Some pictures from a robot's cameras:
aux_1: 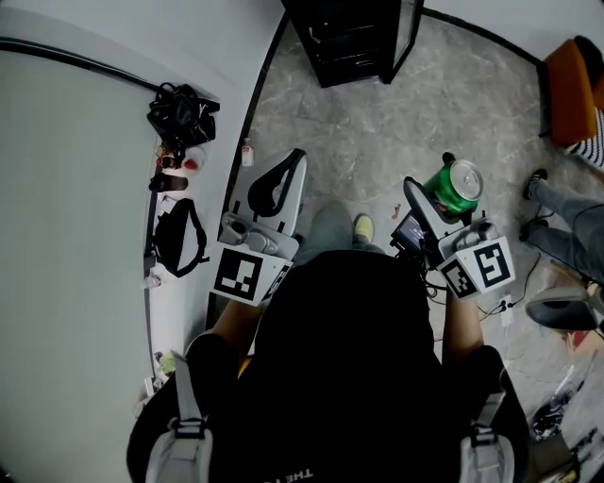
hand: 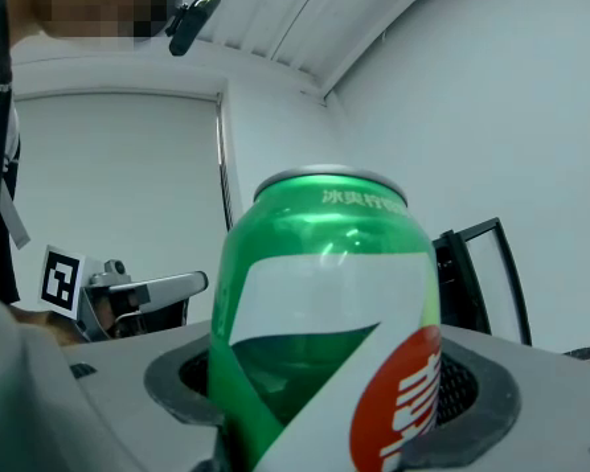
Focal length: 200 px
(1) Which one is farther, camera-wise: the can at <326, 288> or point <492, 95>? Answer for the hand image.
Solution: point <492, 95>
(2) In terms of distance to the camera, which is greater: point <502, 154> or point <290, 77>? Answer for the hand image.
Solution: point <290, 77>
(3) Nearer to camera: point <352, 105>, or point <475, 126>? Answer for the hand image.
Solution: point <475, 126>
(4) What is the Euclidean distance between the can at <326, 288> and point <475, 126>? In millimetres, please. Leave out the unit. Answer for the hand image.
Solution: 1479
